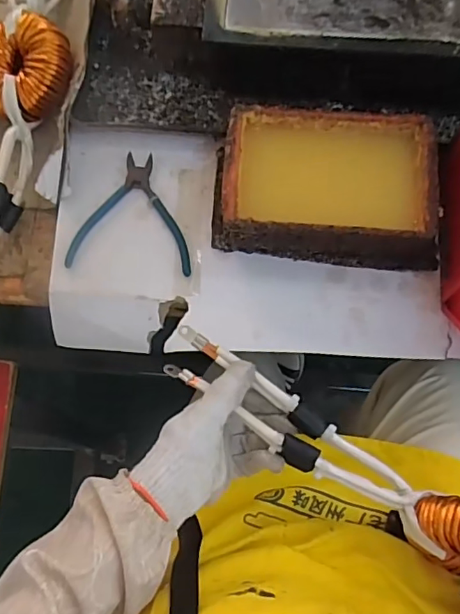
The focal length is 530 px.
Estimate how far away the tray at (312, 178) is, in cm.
53.5
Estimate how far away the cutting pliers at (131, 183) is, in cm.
55.8
